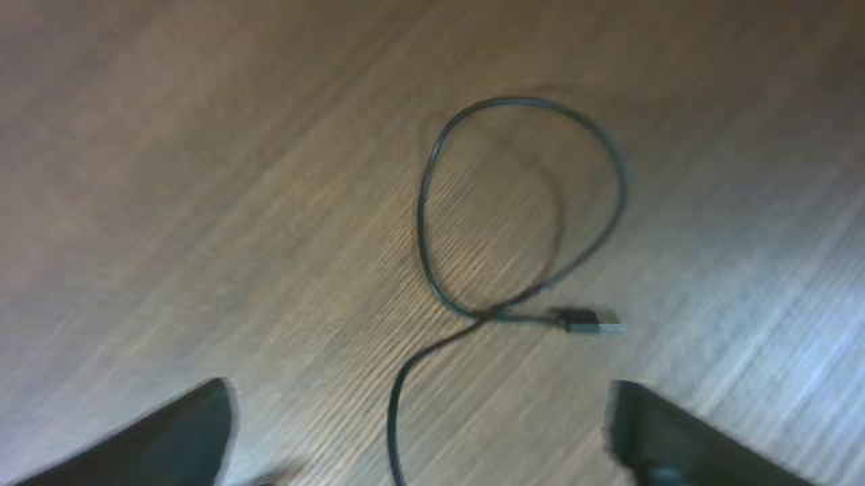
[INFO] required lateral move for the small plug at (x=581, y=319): right
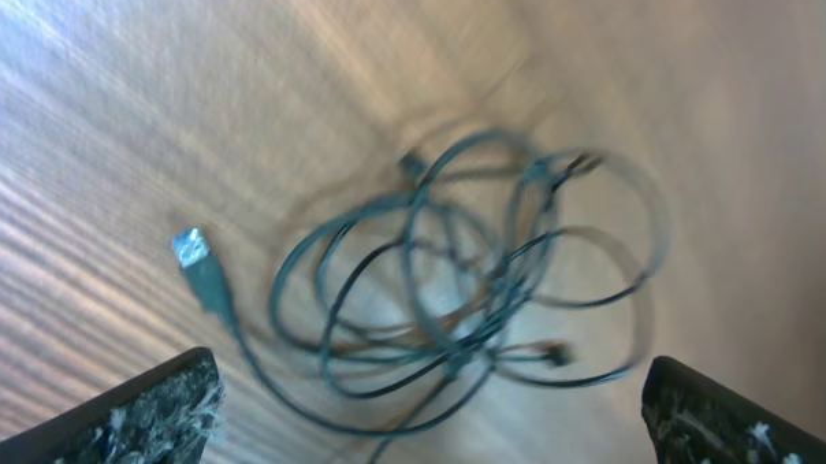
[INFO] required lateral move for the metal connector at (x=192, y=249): left
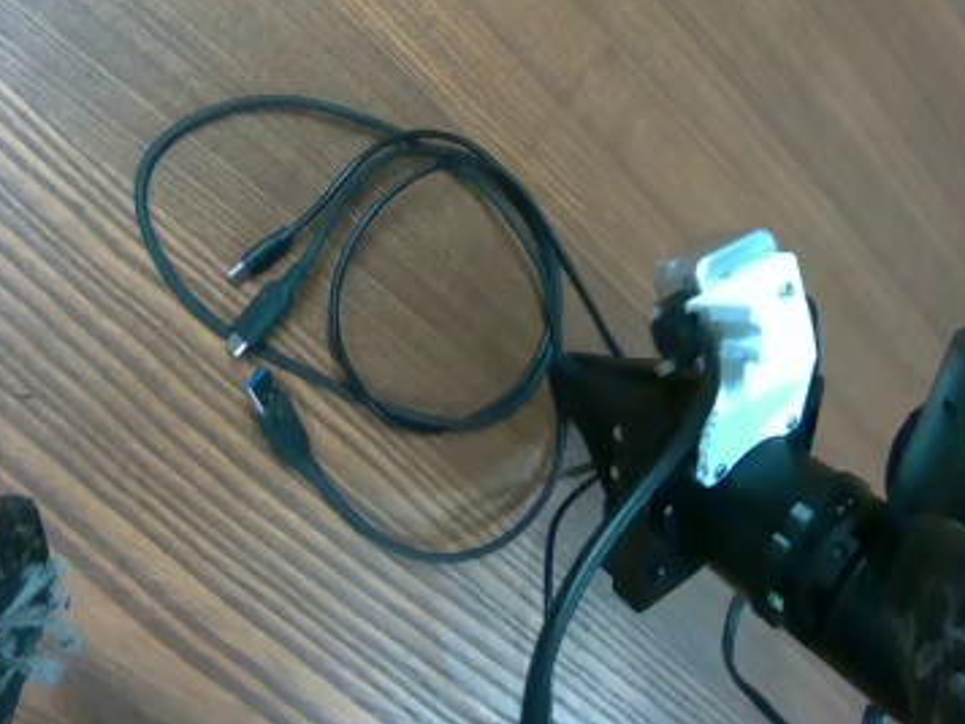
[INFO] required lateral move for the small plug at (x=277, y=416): left
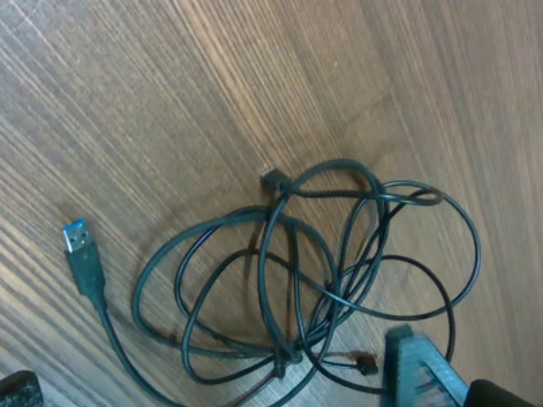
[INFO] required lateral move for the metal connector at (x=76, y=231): left
